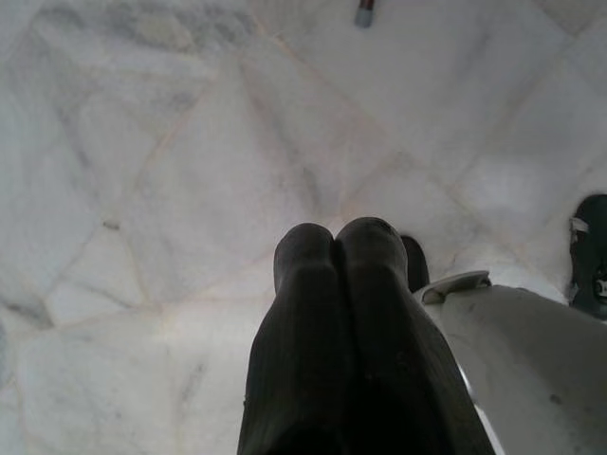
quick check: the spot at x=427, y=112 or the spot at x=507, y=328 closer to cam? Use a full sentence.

Checking the spot at x=427, y=112 against the spot at x=507, y=328, the one with less depth is the spot at x=507, y=328.

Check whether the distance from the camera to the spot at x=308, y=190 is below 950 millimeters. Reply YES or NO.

YES

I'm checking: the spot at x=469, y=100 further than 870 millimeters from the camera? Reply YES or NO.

NO

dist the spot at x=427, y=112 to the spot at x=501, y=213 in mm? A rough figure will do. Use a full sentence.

Measured point to point, the spot at x=427, y=112 and the spot at x=501, y=213 are 185 millimeters apart.

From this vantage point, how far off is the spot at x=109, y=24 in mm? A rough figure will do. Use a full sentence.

The image puts the spot at x=109, y=24 at a depth of 612 millimeters.

